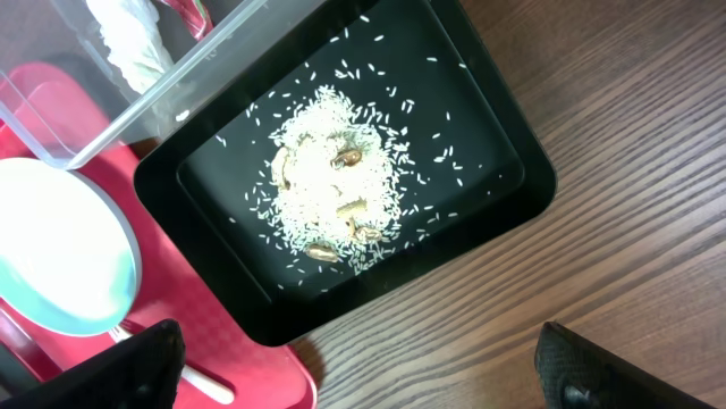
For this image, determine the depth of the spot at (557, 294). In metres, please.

0.297 m

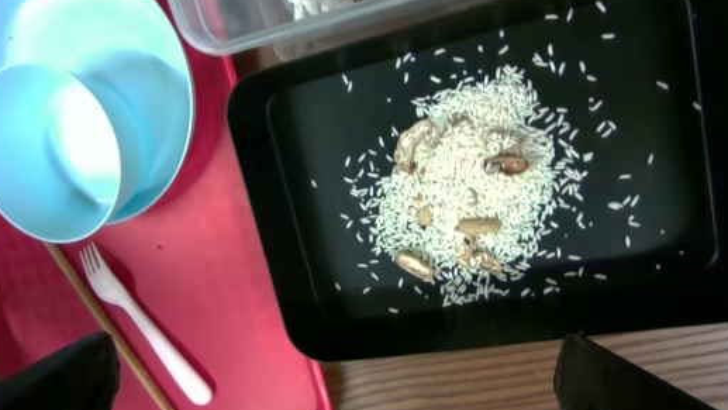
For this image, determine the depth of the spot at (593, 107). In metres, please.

0.266 m

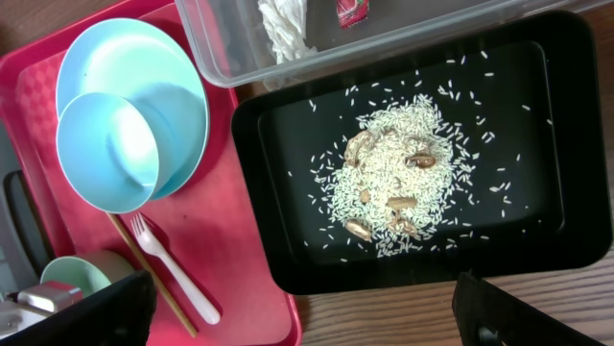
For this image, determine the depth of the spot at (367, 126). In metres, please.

0.283 m

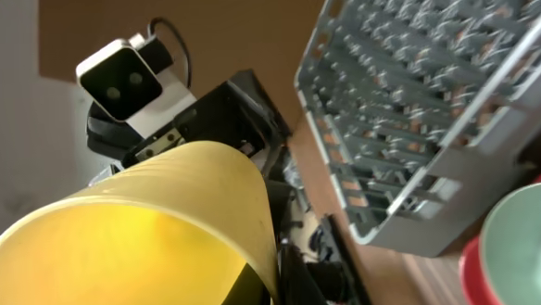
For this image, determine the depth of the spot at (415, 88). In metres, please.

0.417 m

